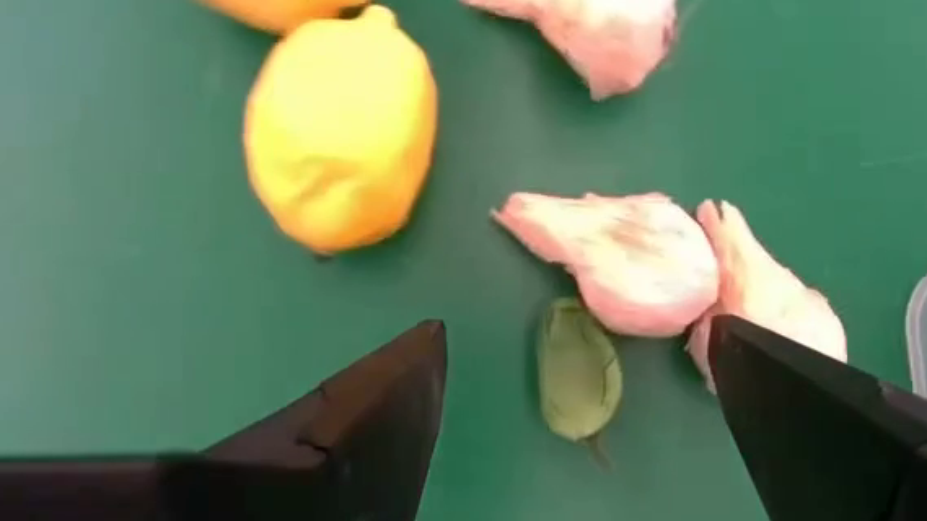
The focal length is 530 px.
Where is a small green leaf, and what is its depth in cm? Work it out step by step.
Position in the image: (579, 372)
Opposite edges: (579, 303), (579, 440)
Apparent size = 440 - 303 = 137 px
Actual size ≈ 4.4 cm
Depth = focal length * actual size / apparent size = 530 * 4.4 / 137 = 17.0 cm
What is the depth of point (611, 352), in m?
0.17
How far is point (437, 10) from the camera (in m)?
0.20
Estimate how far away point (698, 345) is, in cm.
17.4
